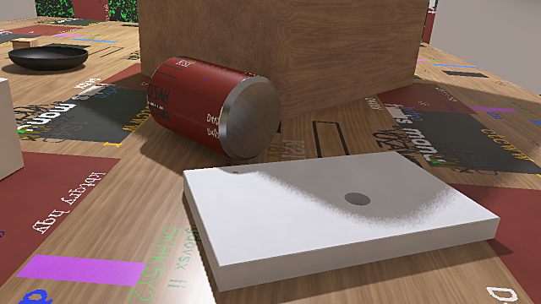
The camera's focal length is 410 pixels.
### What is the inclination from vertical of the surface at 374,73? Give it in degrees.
0 deg

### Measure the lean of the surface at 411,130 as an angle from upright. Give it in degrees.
90 deg

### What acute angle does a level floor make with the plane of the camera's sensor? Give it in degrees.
67 deg

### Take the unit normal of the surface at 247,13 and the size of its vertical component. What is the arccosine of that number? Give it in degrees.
90 deg

